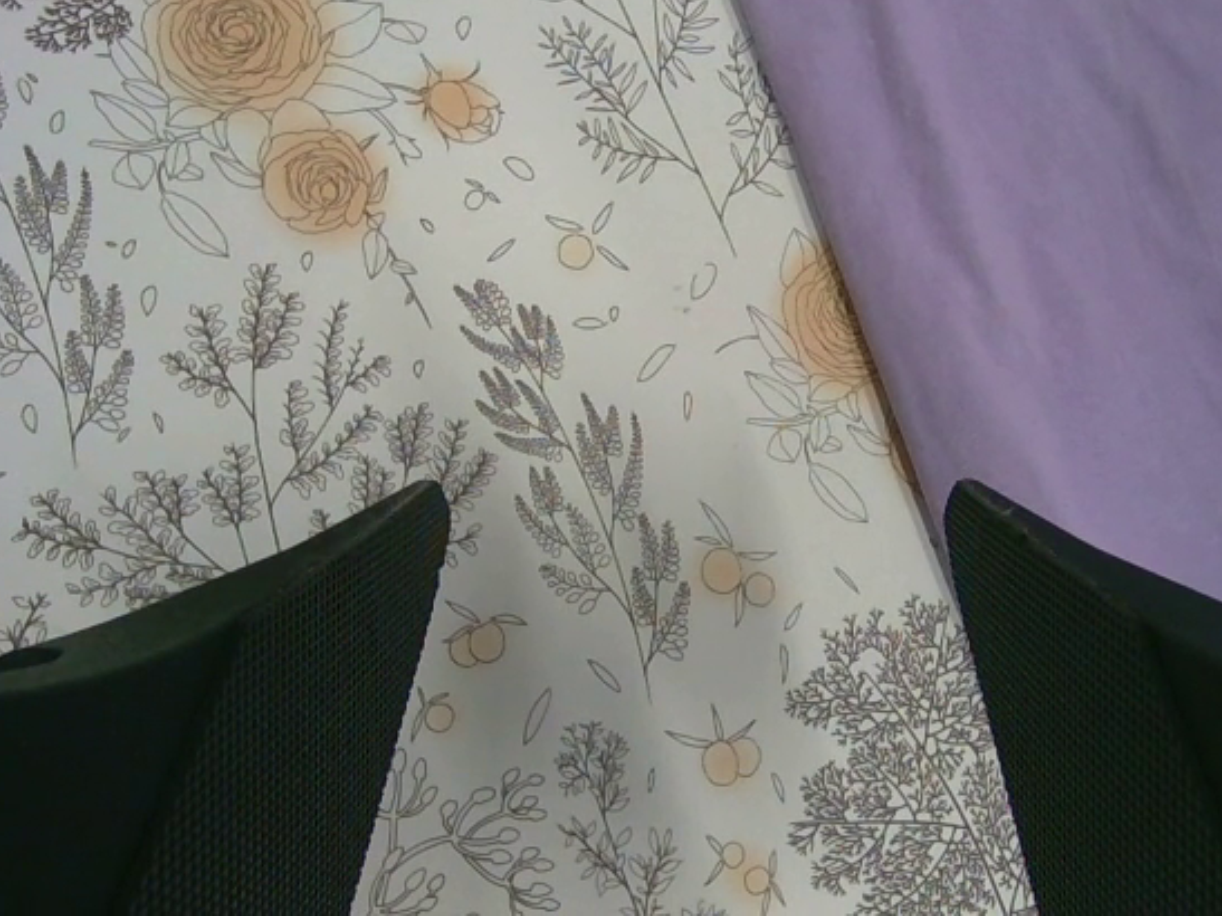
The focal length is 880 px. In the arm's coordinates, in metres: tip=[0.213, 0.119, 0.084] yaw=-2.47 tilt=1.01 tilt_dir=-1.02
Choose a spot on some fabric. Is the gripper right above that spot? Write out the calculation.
Fabric: pixel (1115, 289)
Going straight down, the gripper lands at: (645, 502)
Error right in the image ≈ 0.129 m
Error up in the image ≈ 0.059 m
Image right, in the arm's axes = (cos(yaw), sin(yaw)) = (cos(-2.47), sin(-2.47)) = (-0.783, -0.622)
Image up, in the arm's axes = (-sin(yaw), cos(yaw)) = (0.622, -0.783)
Move = error right * image right + error up * image up = 0.129 * (-0.783, -0.622) + 0.059 * (0.622, -0.783) = (-0.064, -0.126) m
Target = tip + move = (0.213, 0.119) + (-0.064, -0.126) = (0.149, -0.007) m
Distance to move = sqrt((-0.064)^2 + (-0.126)^2) = 0.141 m
Lined up (within 0.02 m)? 0.141 >= 0.02, so no
